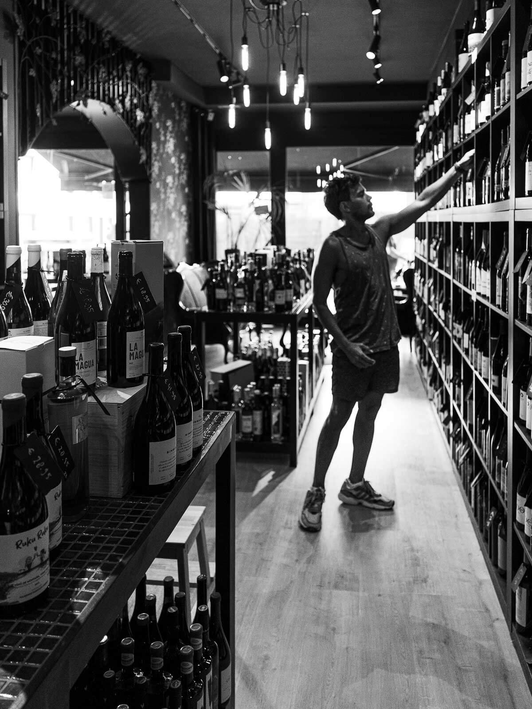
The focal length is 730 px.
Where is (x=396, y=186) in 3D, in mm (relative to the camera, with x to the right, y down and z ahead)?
(1980, -2542, 11070)

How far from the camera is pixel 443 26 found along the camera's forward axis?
21.0 feet

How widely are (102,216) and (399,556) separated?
8.21 m

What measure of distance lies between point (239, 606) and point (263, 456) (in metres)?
1.99

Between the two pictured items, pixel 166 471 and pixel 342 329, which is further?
pixel 342 329

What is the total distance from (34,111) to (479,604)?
14.1ft

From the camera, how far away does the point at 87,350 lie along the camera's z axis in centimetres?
151

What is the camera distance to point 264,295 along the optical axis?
499cm

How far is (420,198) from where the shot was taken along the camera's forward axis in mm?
3867

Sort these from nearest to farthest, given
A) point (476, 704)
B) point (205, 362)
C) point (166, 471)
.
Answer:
point (166, 471), point (476, 704), point (205, 362)

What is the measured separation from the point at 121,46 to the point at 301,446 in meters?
4.22

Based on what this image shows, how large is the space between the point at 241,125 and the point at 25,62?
5584 millimetres

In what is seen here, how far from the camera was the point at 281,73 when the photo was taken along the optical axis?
4.36 metres

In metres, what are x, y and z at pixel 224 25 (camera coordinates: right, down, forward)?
(-0.36, -2.89, 6.41)

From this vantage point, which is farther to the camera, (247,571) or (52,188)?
(52,188)

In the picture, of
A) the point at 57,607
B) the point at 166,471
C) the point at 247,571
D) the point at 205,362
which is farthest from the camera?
the point at 205,362

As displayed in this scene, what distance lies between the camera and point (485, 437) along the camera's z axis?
340cm

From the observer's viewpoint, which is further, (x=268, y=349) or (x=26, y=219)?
(x=26, y=219)

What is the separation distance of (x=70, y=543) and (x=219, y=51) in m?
6.78

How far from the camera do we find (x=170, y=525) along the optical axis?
1.39 meters

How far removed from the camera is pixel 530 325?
2426 mm

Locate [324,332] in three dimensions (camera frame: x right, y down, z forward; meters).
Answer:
(0.61, -0.23, 7.62)

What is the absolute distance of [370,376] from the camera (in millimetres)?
3635
